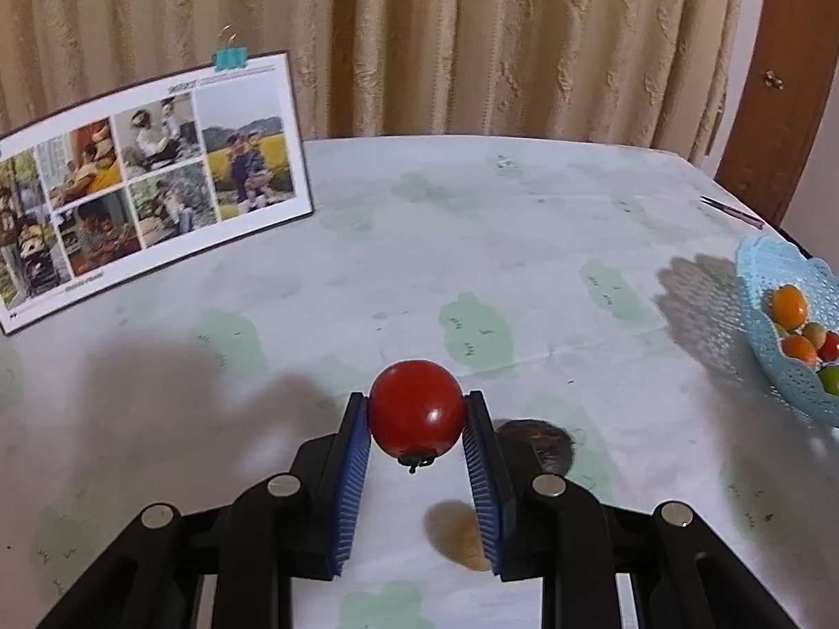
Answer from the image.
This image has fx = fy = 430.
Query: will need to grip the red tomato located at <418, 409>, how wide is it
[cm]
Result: Around 2.7 centimetres.
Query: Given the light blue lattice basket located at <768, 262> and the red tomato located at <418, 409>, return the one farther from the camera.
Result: The light blue lattice basket.
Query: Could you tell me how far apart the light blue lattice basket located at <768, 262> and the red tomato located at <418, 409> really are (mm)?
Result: Around 377 millimetres.
